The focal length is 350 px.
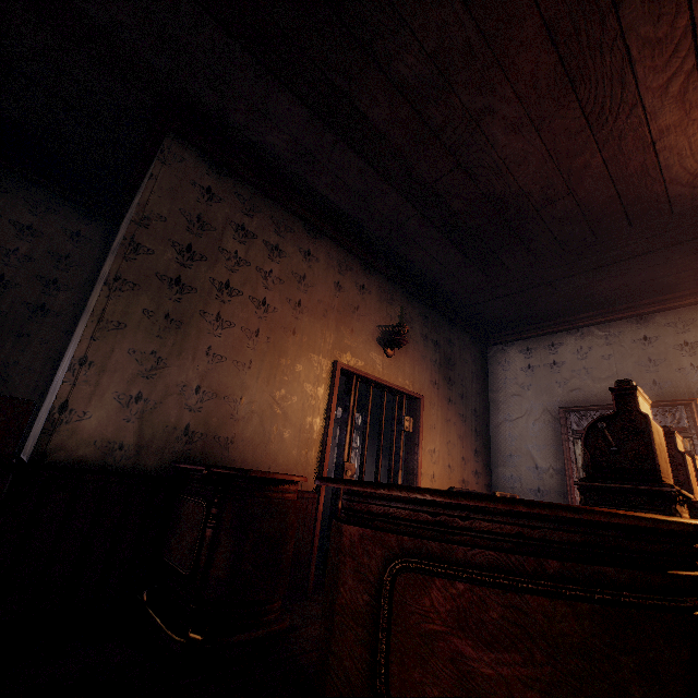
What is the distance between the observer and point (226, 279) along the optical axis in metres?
3.25

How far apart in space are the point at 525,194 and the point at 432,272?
1.64 m

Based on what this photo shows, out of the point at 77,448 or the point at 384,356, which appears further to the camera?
the point at 384,356

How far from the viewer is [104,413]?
242 centimetres

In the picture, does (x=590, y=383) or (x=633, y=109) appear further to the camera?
(x=590, y=383)

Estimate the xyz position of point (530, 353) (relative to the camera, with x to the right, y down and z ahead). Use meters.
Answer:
(3.19, 0.09, 6.14)

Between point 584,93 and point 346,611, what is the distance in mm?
3702

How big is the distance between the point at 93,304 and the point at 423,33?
10.2 ft

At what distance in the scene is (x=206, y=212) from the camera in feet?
10.6

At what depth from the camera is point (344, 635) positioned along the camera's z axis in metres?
1.21

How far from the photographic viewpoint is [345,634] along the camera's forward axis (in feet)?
3.96

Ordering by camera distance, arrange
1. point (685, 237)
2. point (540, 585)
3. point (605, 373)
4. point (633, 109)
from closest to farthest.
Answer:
point (540, 585) → point (633, 109) → point (685, 237) → point (605, 373)

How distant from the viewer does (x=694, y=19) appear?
2.21 metres

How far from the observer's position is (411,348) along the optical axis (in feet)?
16.6

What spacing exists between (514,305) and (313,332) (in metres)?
3.59

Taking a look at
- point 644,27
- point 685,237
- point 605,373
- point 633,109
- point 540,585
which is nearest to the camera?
point 540,585

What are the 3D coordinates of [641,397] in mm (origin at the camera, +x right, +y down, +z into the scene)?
(1424, 236, 1697)

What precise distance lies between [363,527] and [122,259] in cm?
264

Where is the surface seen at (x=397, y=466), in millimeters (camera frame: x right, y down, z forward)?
(615, 1485, 4422)

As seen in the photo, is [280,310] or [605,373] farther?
[605,373]

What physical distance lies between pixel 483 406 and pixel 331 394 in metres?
3.59

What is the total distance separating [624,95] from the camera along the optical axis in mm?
2658

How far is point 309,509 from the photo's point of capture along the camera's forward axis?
3.34m
